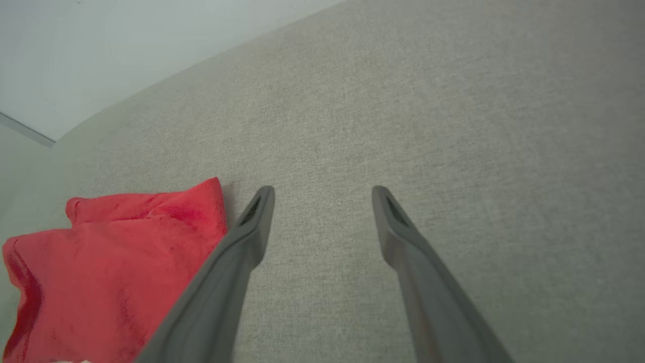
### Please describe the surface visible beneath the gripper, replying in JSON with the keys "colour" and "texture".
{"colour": "grey", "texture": "finely textured"}

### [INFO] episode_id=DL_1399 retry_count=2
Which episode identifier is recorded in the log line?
DL_1399

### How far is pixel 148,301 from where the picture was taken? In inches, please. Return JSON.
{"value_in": 7.2}

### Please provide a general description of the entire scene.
A piece of red fabric lies on the left side of a plain grey, finely textured surface. Two dark gripper fingers extend into view from the bottom, with nothing visible between their tips. A pale, smooth area occupies the upper-left corner.

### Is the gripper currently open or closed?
The gripper is open.

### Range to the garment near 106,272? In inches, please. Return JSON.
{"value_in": 7.4}

